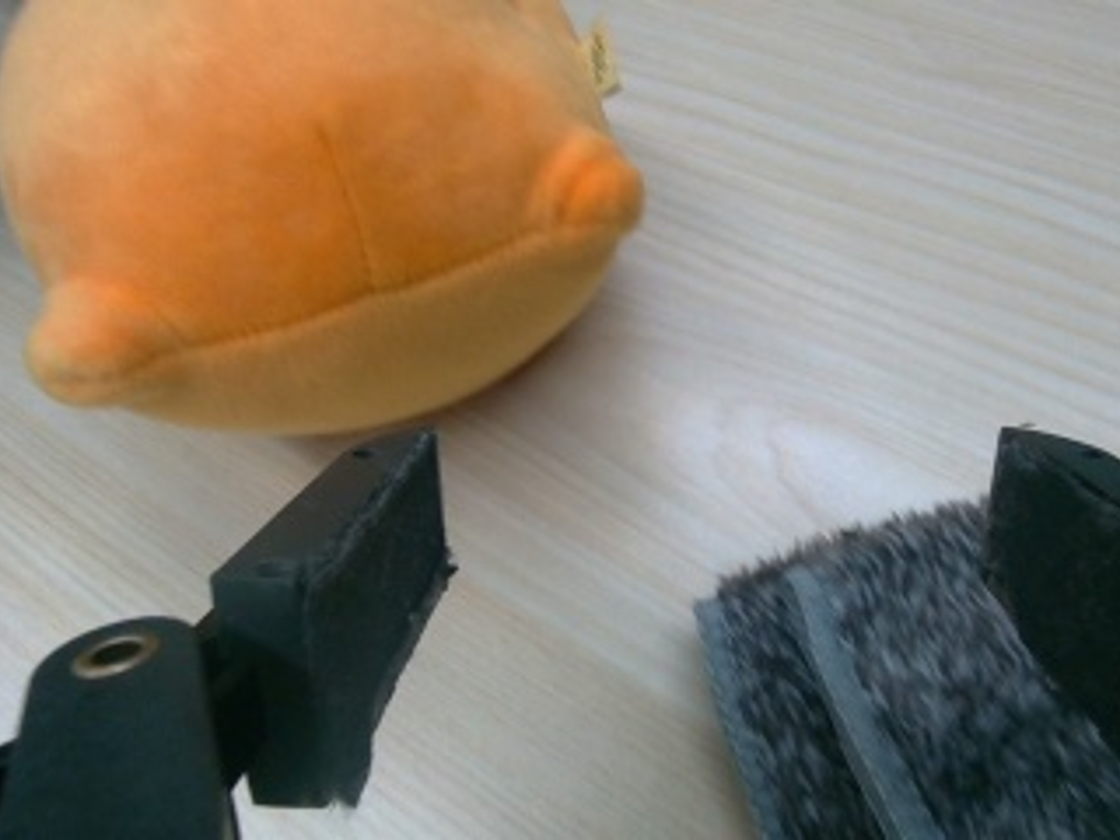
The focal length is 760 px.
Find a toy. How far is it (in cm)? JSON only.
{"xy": [323, 183], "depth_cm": 12.8}
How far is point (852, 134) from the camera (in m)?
0.247
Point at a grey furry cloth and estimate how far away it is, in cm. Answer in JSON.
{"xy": [904, 736], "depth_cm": 12.2}
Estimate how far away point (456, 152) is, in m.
0.134
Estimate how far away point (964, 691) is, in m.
0.126
